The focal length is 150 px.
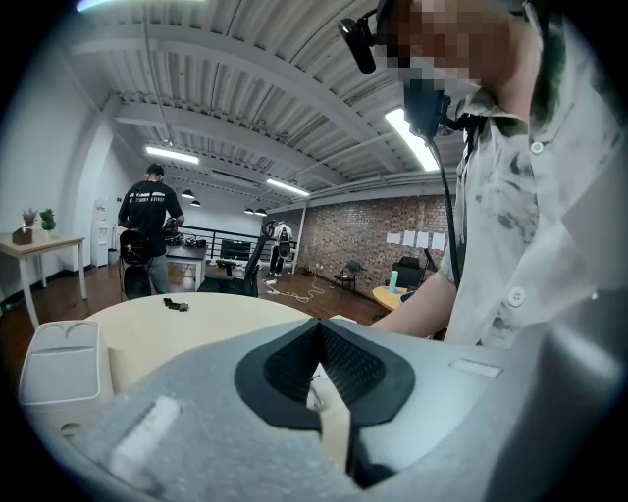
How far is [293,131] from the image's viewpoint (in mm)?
2217

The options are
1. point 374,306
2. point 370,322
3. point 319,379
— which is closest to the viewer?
point 319,379

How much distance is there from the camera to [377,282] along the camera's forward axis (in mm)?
3006

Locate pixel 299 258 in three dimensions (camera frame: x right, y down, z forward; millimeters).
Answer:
(-550, 405, 5484)

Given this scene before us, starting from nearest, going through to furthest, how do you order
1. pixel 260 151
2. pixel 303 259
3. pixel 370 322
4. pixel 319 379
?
pixel 319 379
pixel 370 322
pixel 260 151
pixel 303 259

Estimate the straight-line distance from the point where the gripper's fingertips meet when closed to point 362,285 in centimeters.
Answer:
347.2

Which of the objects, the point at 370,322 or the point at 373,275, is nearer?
the point at 370,322

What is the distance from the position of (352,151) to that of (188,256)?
10.094 feet

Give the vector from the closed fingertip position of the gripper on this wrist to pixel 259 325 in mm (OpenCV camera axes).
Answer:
(-235, 267, 441)

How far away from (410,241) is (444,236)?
612 millimetres

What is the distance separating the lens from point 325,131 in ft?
6.934

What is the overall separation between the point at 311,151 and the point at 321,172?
559mm

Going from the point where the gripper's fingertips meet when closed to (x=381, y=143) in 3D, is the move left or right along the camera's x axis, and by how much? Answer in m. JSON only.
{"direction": "right", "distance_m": 1.049}

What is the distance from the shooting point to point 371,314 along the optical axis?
7.960ft

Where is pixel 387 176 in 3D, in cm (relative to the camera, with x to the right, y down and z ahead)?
(136.0, -132.7, 247.1)

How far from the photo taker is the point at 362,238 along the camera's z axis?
3.426 metres

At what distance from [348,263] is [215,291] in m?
2.960

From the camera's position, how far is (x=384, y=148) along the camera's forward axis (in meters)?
2.018

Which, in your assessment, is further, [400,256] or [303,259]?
[303,259]

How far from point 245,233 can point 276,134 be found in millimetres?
3333

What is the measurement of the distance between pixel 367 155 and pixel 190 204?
17.386ft

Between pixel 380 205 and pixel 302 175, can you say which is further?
pixel 302 175

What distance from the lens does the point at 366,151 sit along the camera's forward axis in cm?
240.3

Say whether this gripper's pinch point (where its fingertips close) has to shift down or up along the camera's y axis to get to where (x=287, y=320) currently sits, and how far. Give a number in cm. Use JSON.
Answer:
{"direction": "down", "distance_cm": 28.2}

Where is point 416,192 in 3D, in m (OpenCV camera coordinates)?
(1.981, -1.069, 2.459)

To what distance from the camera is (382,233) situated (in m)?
3.026

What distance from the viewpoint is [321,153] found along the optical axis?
2807mm
